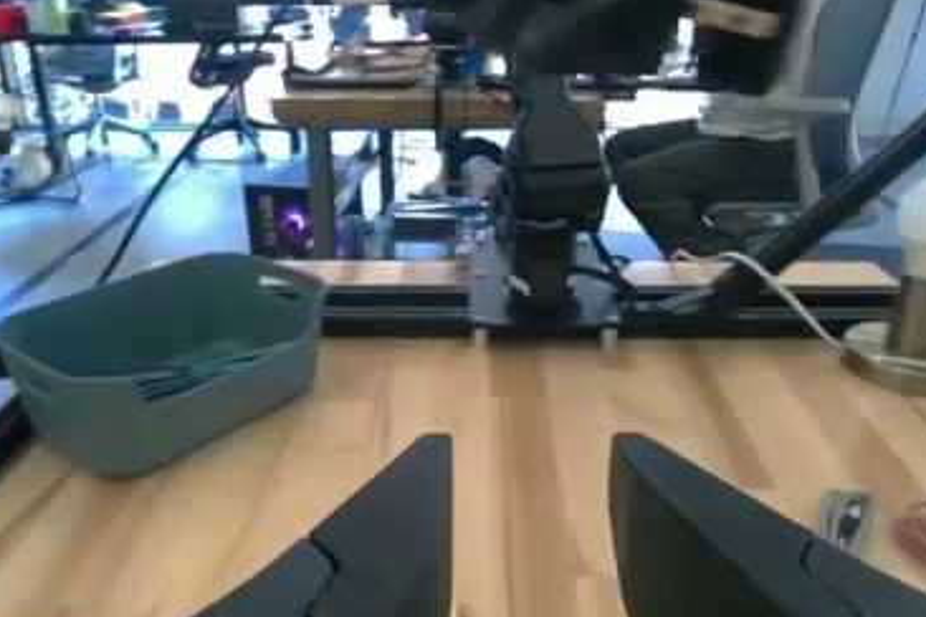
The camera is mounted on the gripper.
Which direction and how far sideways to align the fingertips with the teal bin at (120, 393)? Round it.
The TCP must translate sideways to align with the teal bin at (120, 393), by 0.21 m left.

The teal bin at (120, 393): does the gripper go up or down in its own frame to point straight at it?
For pointing at the teal bin at (120, 393), the required vertical shift in the gripper's own frame is down.

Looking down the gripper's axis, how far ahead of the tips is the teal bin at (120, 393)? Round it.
The approach-axis offset between the TCP and the teal bin at (120, 393) is 0.34 m.

